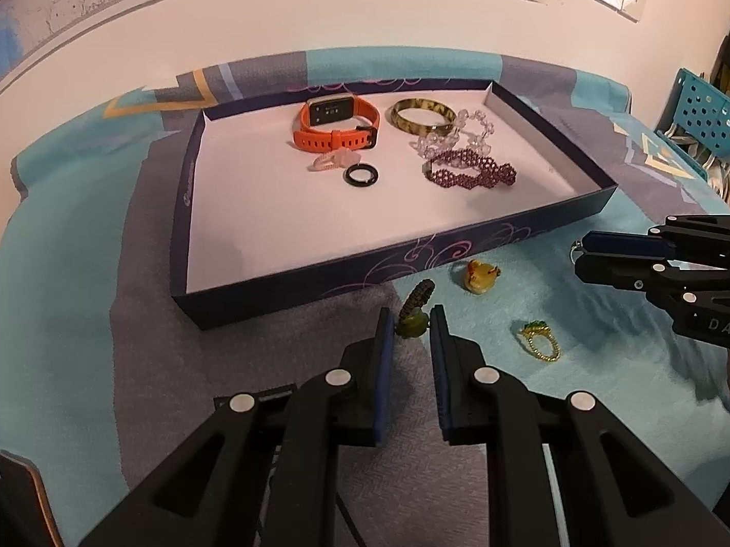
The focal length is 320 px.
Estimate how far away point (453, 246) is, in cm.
16.3
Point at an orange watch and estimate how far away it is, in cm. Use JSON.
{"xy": [333, 107], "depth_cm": 24.7}
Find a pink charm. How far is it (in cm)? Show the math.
Location: (339, 159)
Edge pixels: (314, 160), (360, 155)
Size in the image = sqrt((360 - 314)^2 + (160 - 155)^2) = 46 px
Actual size ≈ 3.2 cm
Distance = focal length * actual size / size in the image = 320 * 3.2 / 46 = 22.3 cm
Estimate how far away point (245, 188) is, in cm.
19.1
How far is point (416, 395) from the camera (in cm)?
12.7
